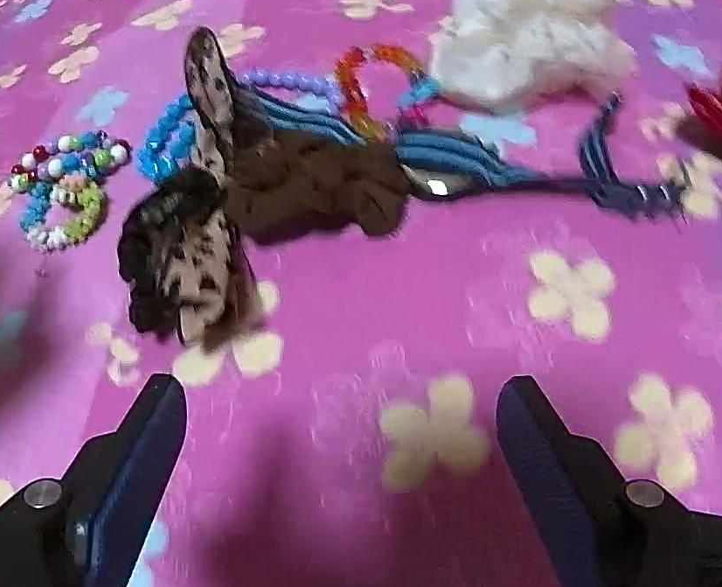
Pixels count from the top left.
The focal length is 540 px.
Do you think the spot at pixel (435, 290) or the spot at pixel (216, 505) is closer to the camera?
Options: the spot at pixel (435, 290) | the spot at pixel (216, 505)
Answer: the spot at pixel (216, 505)
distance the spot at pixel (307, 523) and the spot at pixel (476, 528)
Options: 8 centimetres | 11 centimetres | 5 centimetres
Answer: 5 centimetres
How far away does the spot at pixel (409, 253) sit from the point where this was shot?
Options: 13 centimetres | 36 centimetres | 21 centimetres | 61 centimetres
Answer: 21 centimetres
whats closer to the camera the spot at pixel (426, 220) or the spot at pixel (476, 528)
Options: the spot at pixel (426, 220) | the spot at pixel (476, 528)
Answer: the spot at pixel (476, 528)
